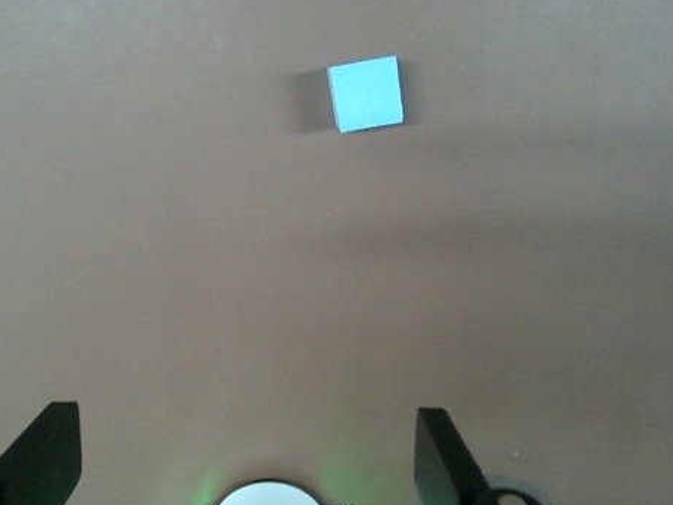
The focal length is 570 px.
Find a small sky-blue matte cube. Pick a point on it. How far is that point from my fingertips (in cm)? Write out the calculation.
Where the fingertips would meet: at (248, 440), depth ~ 16.4 cm
Small sky-blue matte cube: at (365, 86), depth ~ 51.7 cm
Ahead = object depth - fingertip depth = 51.7 - 16.4 = 35.3 cm
Right of the fingertips ~ 8.4 cm
Down from the fingertips ~ -18.7 cm
Distance = sqrt(ahead**2 + right**2 + down**2) = sqrt(35.3**2 + 8.4**2 + (-18.7)**2) = 40.8 cm
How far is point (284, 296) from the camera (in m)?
0.640
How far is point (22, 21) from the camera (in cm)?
56.5
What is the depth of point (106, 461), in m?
0.694
